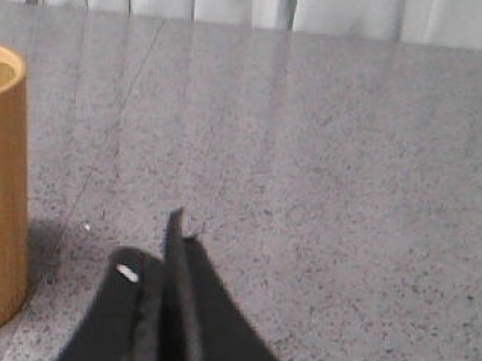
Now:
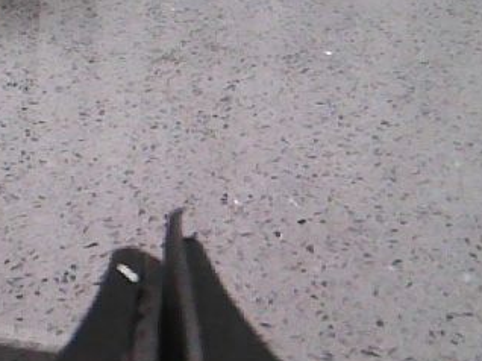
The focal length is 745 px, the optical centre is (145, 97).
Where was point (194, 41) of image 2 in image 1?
hidden
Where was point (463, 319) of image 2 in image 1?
out of view
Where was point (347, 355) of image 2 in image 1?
out of view
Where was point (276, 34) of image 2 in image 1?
[270, 314]
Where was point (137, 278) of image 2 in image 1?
on the gripper
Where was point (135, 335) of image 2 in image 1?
on the gripper
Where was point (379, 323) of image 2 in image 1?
out of view
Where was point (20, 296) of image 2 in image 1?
out of view
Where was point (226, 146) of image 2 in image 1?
out of view
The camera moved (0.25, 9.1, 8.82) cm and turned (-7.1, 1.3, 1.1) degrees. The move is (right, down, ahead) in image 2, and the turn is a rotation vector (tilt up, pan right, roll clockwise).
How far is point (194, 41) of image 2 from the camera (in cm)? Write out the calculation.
In image 1: hidden, so can't triangulate
Depth ≈ 31.4 cm
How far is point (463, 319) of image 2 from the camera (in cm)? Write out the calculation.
In image 1: out of view, so can't triangulate
Depth ≈ 19.1 cm
